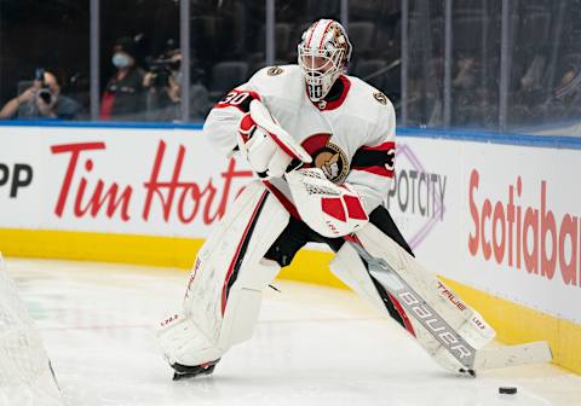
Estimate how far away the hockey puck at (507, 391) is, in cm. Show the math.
Edges: (498, 390), (517, 391)
Physical size ≈ 6.5 cm
Size in the image = √((517 - 498)² + (391 - 390)²) = 19 px
Focal length ≈ 2890 px
Depth = focal length × physical size / size in the image = 2890 × 6.5 / 19 = 988.7 cm
